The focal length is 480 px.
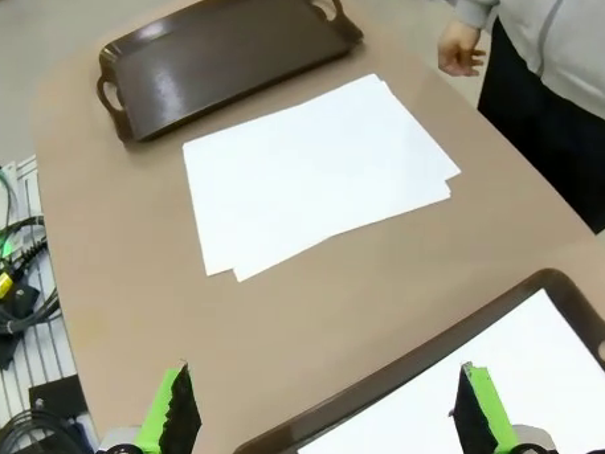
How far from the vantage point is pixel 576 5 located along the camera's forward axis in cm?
46.5

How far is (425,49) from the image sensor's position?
2.021 m

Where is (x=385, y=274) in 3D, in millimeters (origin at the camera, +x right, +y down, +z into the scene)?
(90, 51, 508)

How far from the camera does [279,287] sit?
517 mm

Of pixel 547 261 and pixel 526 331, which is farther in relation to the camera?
pixel 547 261

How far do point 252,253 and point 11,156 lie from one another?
2.114 metres

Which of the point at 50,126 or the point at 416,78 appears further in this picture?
the point at 50,126

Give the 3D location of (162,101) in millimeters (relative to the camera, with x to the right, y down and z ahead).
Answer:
(-218, -194, 701)

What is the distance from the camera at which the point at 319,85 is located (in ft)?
2.210

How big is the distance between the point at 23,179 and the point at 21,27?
278.5 centimetres

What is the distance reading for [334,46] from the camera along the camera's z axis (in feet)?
2.319

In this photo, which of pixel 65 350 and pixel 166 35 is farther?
pixel 166 35

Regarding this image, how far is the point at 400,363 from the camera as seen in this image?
1.423 feet

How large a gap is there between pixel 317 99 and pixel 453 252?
0.294 m

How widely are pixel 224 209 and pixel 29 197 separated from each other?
512mm

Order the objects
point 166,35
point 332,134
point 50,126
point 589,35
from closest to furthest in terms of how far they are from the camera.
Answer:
point 589,35 < point 332,134 < point 50,126 < point 166,35

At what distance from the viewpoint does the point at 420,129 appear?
1.988 feet

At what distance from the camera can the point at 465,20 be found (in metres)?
0.714

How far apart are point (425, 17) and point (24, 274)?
6.889 feet

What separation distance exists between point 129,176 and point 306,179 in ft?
0.825

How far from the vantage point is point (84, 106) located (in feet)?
2.424

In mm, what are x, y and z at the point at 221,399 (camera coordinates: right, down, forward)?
(-83, 174, 461)

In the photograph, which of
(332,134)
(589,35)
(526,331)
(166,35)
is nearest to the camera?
(526,331)
